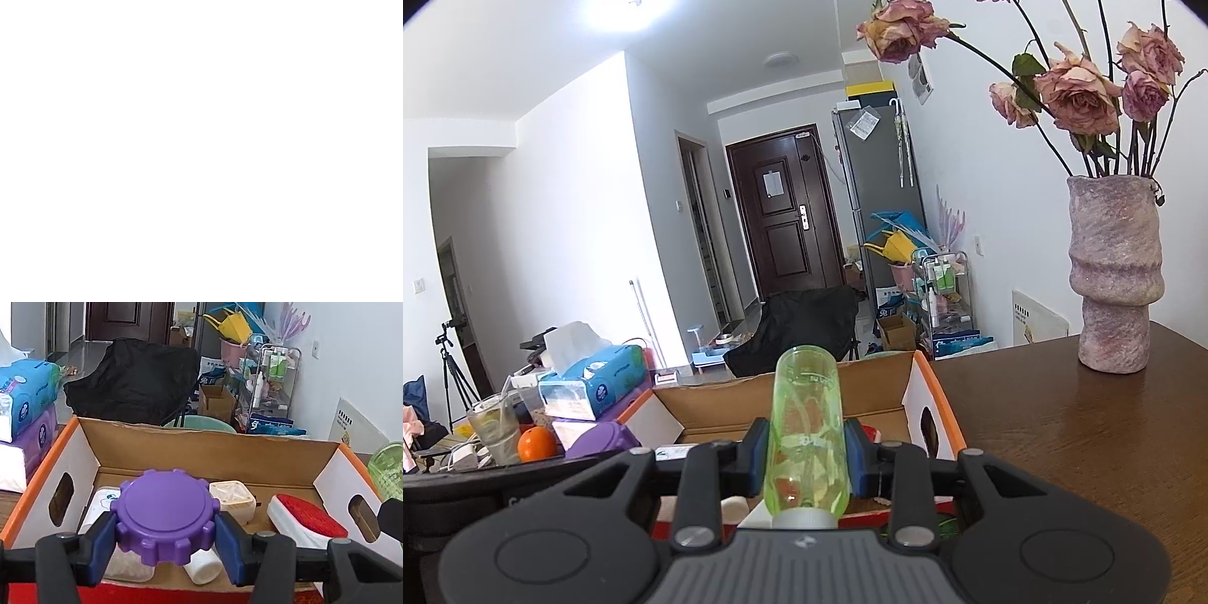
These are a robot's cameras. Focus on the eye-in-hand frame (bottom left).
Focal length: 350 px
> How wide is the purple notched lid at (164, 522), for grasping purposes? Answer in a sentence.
The real-world width of the purple notched lid at (164, 522) is close to 4.1 cm.
